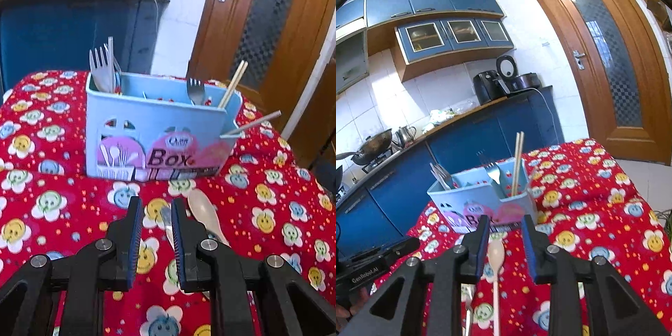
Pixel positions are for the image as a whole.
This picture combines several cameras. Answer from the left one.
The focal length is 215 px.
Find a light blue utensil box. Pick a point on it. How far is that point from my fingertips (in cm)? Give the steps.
Where the fingertips would meet: at (158, 203), depth ≈ 13.1 cm
Light blue utensil box: at (160, 132), depth ≈ 22.0 cm
Forward = object depth - fingertip depth = 22.0 - 13.1 = 8.9 cm
Right of the fingertips ≈ 0.2 cm
Down from the fingertips ≈ -5.0 cm
Total distance = sqrt(forward^2 + right^2 + down^2) = sqrt(8.9^2 + 0.2^2 + (-5.0)^2) = 10.2 cm
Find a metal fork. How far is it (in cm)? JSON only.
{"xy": [196, 91], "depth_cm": 26.5}
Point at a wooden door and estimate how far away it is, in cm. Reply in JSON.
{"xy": [271, 3], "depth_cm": 103.0}
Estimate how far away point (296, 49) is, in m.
1.134
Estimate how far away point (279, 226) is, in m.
0.235
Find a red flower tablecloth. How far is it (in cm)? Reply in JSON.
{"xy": [24, 188], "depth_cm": 21.1}
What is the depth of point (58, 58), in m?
0.700
